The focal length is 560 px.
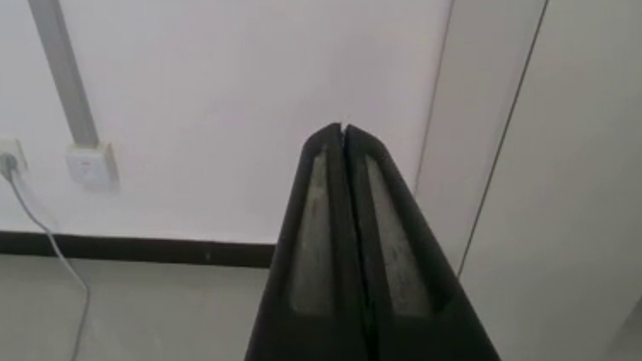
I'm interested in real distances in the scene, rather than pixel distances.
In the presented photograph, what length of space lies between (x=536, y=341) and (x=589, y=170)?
370 mm

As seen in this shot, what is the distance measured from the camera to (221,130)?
0.984 meters

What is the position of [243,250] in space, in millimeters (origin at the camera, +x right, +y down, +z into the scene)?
(-167, 149, 1180)

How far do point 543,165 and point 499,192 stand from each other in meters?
0.059

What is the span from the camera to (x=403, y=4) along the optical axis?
831 millimetres

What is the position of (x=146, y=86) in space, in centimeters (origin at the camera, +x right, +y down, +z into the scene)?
(-29.5, -15.7, 91.8)

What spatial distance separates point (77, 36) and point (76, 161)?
241 mm

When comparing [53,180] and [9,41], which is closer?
[9,41]

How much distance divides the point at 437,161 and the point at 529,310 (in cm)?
25.9

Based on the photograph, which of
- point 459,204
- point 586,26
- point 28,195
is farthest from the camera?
point 28,195

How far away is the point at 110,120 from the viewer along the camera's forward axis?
0.963 metres

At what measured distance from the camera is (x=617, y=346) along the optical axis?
3.265ft

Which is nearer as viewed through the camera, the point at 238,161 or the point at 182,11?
the point at 182,11

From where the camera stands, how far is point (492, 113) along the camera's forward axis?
640 millimetres

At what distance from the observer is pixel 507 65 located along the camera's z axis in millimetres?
590

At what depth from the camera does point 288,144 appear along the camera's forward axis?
100.0cm

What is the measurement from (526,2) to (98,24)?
627mm

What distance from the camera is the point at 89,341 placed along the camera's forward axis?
1076 millimetres

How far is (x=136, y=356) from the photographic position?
1.063 m

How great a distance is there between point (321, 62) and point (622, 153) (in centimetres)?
45.5

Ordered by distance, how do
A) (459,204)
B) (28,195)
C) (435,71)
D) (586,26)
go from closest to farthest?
(586,26)
(459,204)
(435,71)
(28,195)

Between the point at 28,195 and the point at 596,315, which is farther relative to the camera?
the point at 28,195

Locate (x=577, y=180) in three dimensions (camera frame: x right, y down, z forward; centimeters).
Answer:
(29.6, 0.0, 66.1)
